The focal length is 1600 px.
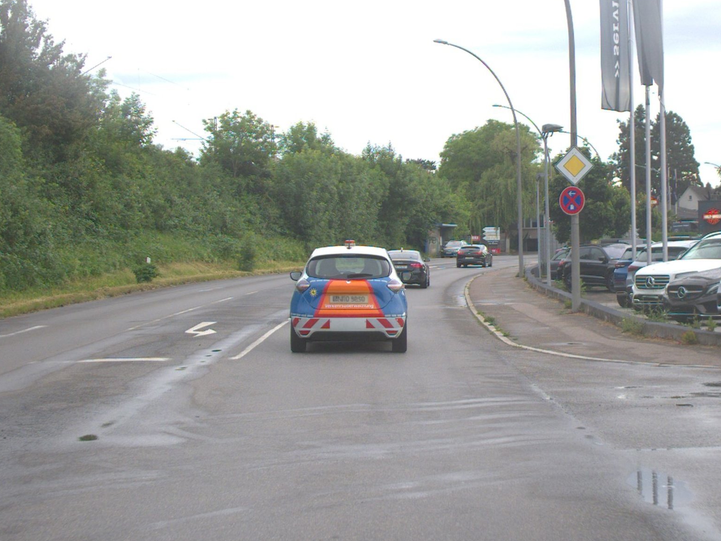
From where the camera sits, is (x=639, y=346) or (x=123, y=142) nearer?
(x=639, y=346)

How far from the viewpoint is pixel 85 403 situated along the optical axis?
1617 cm

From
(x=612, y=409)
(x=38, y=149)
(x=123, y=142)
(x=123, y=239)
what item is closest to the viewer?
(x=612, y=409)

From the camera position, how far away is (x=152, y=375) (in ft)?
65.1

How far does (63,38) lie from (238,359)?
39185mm

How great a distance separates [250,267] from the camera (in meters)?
78.5

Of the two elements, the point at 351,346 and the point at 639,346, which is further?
the point at 639,346

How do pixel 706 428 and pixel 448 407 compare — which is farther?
pixel 448 407

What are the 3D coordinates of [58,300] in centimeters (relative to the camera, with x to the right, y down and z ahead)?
(-787, 76, 4178)

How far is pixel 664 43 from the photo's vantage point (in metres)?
32.1

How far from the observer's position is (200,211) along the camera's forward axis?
7639cm

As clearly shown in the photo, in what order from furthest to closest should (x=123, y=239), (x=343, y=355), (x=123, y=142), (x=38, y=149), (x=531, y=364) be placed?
(x=123, y=142)
(x=123, y=239)
(x=38, y=149)
(x=343, y=355)
(x=531, y=364)

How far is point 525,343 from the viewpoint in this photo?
86.3ft

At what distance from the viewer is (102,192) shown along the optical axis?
194 feet

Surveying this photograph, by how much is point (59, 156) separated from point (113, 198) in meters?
4.48

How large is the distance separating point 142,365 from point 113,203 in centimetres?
3873

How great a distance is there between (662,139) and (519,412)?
2094 centimetres

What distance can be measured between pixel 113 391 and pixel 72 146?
136 feet

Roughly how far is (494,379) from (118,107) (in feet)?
160

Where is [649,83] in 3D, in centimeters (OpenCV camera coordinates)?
(689, -442, 3794)

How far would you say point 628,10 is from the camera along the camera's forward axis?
37344 millimetres

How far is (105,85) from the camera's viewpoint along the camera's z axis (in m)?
60.2

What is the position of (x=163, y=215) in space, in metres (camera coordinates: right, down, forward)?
(-8.34, -2.32, 67.86)
